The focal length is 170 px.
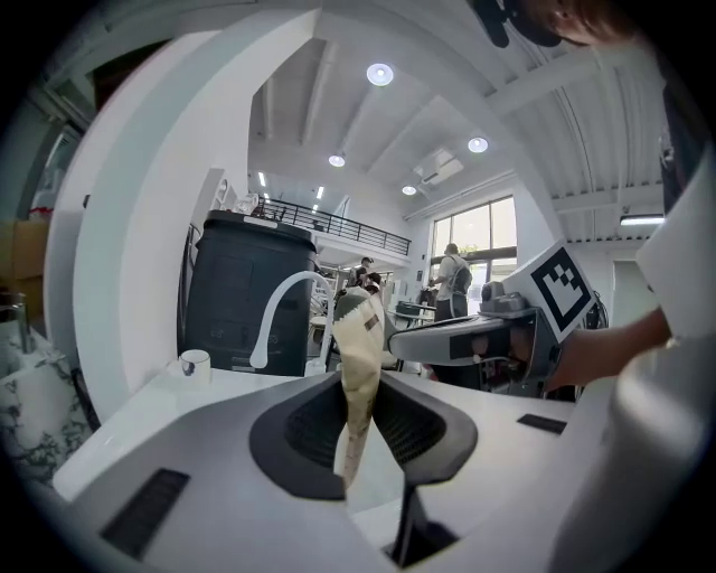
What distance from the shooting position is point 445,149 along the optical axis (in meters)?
3.651

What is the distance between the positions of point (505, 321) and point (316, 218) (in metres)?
6.600

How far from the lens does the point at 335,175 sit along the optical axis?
5.439m

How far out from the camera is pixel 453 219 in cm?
545.9

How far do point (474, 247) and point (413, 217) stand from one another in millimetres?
2968

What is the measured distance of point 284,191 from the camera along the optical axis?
5441 millimetres

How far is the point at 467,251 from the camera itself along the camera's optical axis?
193.84 inches

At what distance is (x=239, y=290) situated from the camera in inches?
23.23

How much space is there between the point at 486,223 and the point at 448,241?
1529 mm

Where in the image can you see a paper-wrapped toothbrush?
(360, 340)

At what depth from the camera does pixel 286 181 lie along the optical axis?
5252 mm

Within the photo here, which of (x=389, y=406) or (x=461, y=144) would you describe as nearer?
(x=389, y=406)

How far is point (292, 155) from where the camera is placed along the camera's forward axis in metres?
4.762

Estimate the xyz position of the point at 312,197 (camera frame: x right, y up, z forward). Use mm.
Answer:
(-1658, 3398, 5762)

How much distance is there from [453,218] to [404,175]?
238.8 centimetres

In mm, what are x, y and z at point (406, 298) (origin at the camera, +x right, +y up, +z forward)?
(2029, -405, 6771)

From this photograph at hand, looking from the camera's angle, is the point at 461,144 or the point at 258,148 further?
the point at 258,148

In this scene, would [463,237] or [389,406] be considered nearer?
[389,406]
